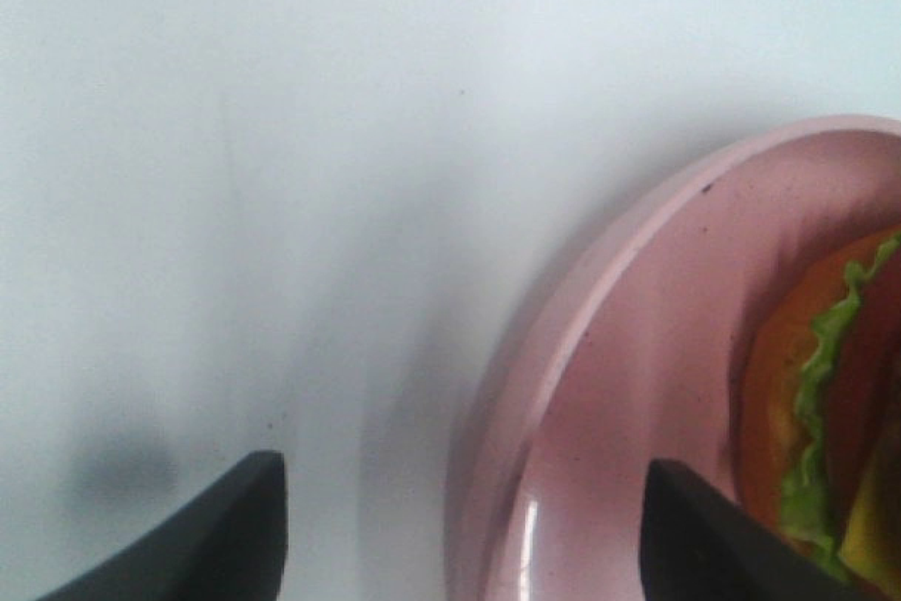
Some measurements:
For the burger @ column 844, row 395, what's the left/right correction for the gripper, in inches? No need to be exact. right by 3 inches
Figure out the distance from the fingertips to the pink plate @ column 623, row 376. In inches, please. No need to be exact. around 2 inches
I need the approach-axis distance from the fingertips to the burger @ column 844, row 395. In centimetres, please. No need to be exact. around 3 centimetres
